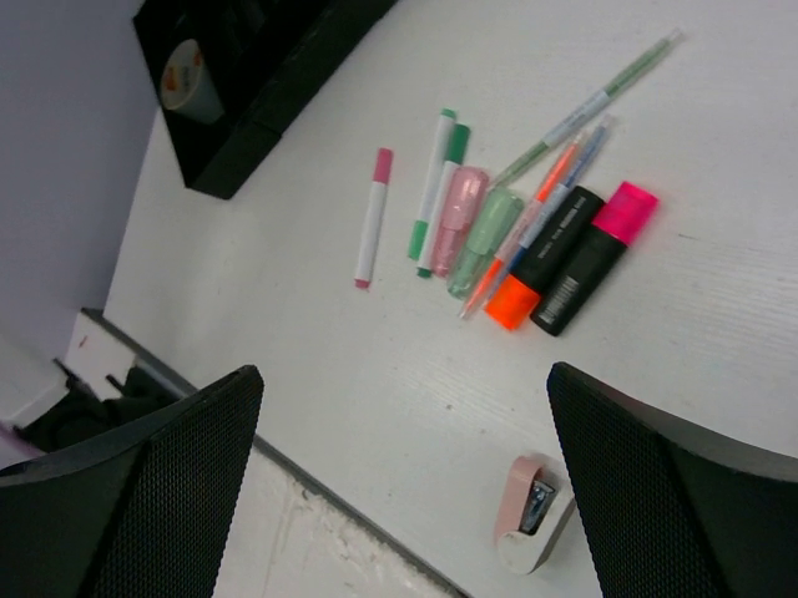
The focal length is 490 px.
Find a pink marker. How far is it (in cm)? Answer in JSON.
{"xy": [369, 239], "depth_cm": 42.9}
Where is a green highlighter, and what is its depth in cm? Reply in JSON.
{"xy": [503, 208], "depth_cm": 35.2}
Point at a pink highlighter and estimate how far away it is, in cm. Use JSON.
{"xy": [469, 181], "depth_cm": 37.4}
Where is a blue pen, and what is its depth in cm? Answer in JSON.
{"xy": [596, 140], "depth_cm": 33.1}
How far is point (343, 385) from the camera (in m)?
0.433
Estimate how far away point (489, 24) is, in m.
0.395
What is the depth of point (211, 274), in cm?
57.6
